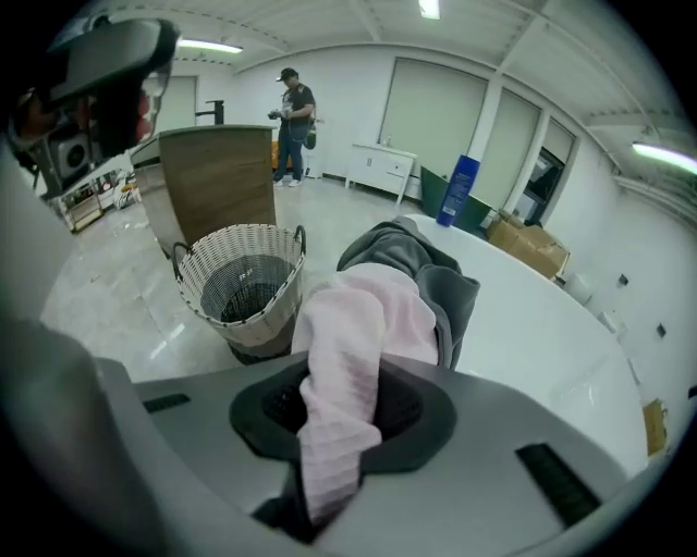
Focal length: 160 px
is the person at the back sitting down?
no, they're standing
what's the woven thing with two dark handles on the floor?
It's a laundry-style basket.
In this picture, how far from the camera is pixel 217,308? Measure in m. Return JSON.
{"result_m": 0.516}
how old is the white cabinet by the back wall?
can't tell from a photo
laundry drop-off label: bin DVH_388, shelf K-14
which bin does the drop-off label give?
The label gives bin DVH_388.
Which object lies further away from the lens, pixel 231,247 or the basket seen at 242,284? Return JSON.
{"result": "basket seen at 242,284"}
Distance of pixel 218,339 from the lens? Measure in m. Return JSON.
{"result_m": 0.599}
